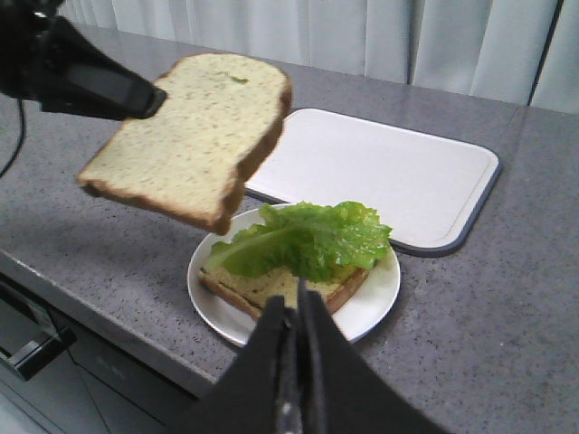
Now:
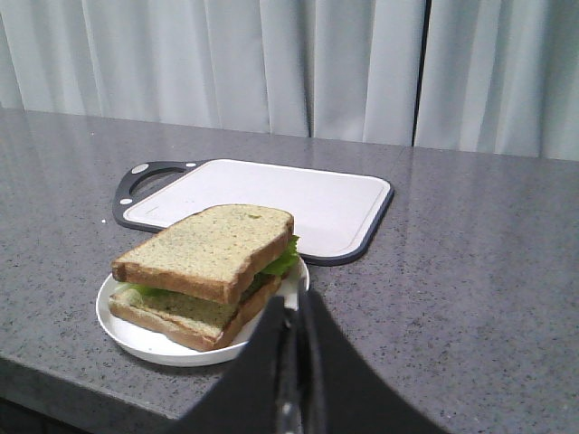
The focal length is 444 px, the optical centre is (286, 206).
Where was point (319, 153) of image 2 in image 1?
[418, 106]
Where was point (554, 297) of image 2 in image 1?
out of view
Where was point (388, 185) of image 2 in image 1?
[496, 159]
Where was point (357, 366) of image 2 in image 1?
on the gripper
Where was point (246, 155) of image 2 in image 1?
[337, 103]
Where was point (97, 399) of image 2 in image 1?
[186, 373]
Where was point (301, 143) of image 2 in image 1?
[398, 91]
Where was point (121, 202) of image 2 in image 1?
hidden
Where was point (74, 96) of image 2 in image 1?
[165, 19]
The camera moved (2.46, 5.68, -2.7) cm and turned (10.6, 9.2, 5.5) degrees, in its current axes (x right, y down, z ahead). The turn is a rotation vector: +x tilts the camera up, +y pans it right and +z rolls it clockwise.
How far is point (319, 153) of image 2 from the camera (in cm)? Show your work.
In image 1: (418, 106)
Lens distortion: small
With the camera's turn undone = (418, 106) rotated by (-10.6, -9.2, -5.5) degrees = (335, 184)
Disparity in y = 184 - 153 = 31 px
Pixels from centre = 184 - 206 = -22 px
Depth = (focal length × move down - pixels from centre × move ahead) / disparity = (444 × 5.68 - (-22) × (-2.7)) / 31 = (2521.92 - 59.4) / 31 = 2462.52 / 31 = 79.4 cm
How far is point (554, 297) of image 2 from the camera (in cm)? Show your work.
In image 1: out of view, so can't triangulate
Depth by eye ≈ 40.1 cm
